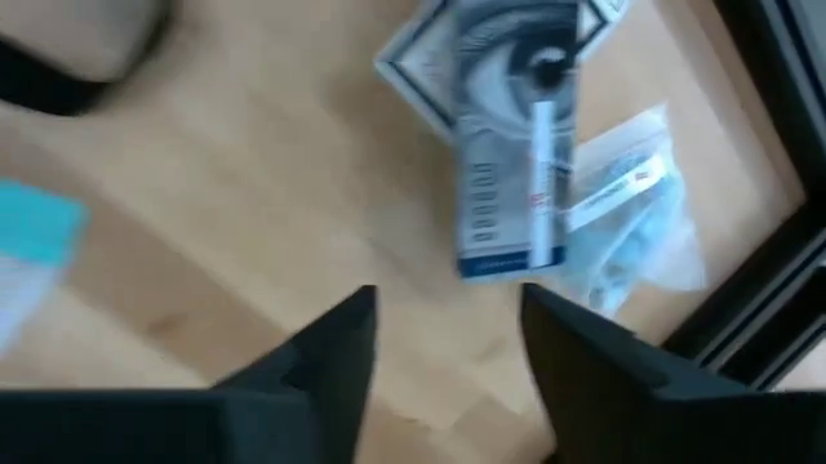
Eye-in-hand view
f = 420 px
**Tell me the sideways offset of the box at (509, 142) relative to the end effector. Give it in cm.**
right 2.9 cm

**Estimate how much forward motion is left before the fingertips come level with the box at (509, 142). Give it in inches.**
3.1 in

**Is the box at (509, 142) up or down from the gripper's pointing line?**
up

